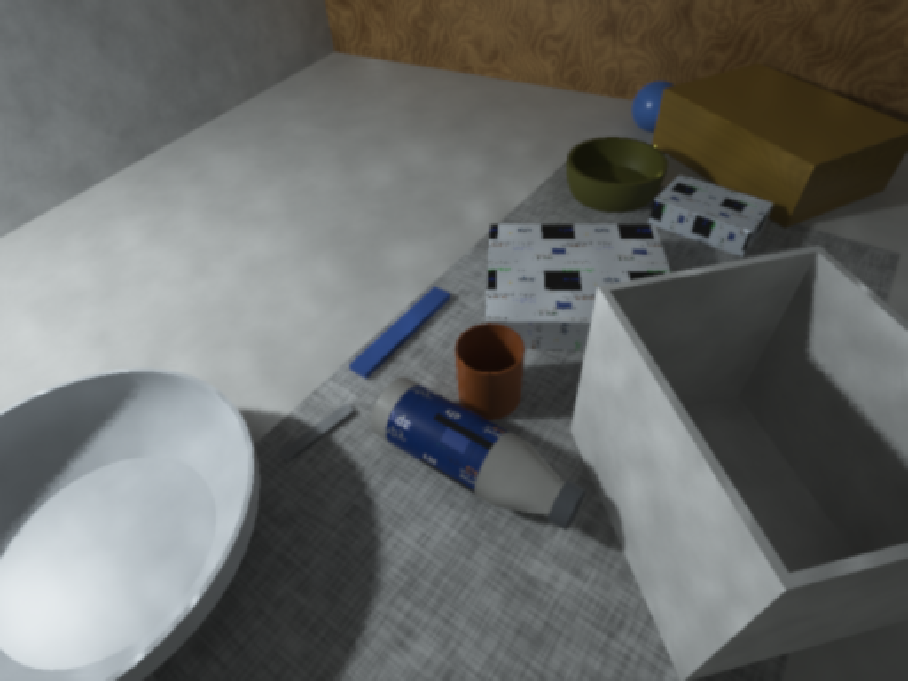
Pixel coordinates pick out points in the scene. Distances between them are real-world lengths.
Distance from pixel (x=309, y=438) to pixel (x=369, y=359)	3.6 inches
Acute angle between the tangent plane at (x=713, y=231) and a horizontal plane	89°
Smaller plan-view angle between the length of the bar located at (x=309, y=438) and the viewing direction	48°
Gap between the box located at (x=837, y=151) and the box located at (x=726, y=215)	0.7 inches
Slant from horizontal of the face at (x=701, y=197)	0°
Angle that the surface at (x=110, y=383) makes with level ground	83°
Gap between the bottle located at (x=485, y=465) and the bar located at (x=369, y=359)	2.1 inches
